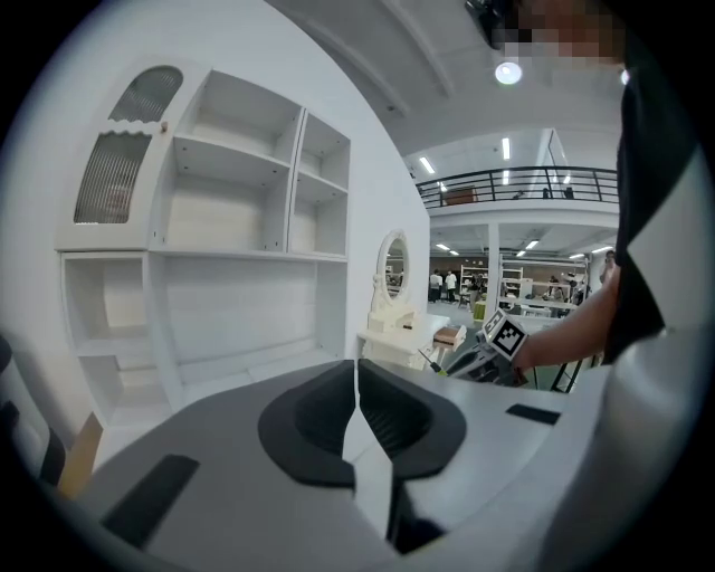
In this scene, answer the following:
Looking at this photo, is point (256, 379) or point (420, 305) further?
point (420, 305)

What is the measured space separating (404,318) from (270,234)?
51.02 inches

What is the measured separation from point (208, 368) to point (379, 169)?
1.748 m

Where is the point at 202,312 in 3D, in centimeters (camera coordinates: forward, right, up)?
(52.8, -60.8, -11.5)

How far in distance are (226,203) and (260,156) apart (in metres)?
0.266

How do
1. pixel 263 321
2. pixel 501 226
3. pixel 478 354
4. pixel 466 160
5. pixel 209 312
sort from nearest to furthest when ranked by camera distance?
1. pixel 478 354
2. pixel 209 312
3. pixel 263 321
4. pixel 501 226
5. pixel 466 160

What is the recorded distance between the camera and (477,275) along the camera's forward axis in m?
4.922

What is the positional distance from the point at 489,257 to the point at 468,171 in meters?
2.728

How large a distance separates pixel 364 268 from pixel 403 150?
16.055 feet

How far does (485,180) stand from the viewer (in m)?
3.269

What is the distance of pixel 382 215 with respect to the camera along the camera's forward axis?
1366 mm

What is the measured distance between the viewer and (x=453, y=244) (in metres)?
5.147

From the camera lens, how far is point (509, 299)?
303.4cm

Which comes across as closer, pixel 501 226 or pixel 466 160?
pixel 501 226

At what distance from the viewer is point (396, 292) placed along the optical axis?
1669 mm

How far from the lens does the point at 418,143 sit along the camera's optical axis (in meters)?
3.778

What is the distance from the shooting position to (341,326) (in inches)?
31.45

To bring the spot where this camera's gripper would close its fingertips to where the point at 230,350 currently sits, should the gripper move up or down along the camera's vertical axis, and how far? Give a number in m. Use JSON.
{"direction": "down", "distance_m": 0.239}

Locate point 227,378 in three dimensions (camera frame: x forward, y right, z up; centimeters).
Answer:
(55.7, -54.7, -40.4)

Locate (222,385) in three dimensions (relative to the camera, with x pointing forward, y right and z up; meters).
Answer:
(0.504, -0.529, -0.409)

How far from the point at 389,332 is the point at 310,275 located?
0.744m

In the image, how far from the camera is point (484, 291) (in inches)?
183.55

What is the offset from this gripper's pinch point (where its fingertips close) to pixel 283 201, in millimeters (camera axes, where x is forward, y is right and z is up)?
(422, -264, 342)

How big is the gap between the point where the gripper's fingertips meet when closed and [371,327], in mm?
1218

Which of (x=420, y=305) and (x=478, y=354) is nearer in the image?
(x=478, y=354)

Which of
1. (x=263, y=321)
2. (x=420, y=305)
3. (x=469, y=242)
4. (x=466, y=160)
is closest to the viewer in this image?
(x=263, y=321)

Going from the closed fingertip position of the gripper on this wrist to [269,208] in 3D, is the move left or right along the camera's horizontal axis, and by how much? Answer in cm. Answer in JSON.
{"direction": "left", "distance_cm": 36.5}
